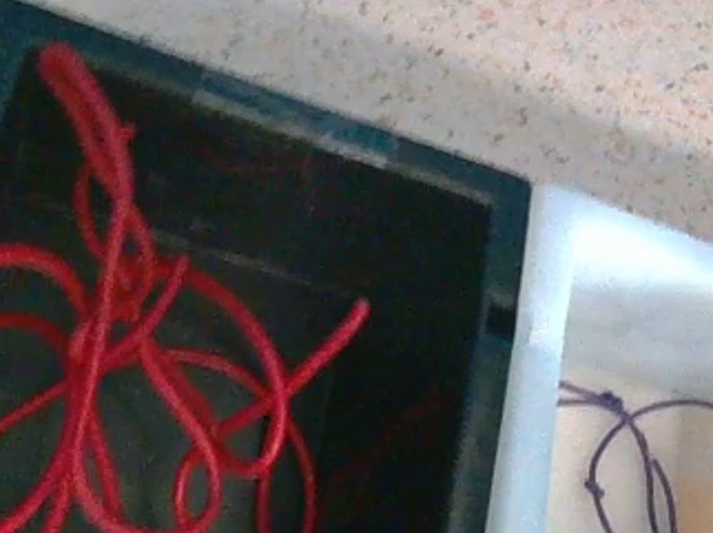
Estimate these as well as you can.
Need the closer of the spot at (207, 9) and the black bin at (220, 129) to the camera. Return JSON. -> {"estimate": "black bin at (220, 129)"}
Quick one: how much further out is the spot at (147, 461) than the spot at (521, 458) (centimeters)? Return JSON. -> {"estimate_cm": 4.1}
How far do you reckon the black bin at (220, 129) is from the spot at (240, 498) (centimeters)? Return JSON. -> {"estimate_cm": 10.2}
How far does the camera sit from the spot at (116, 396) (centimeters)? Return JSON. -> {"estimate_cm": 21.9}
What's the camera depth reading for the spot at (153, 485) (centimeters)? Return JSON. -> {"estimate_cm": 21.7}
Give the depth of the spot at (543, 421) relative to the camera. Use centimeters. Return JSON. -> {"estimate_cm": 18.1}
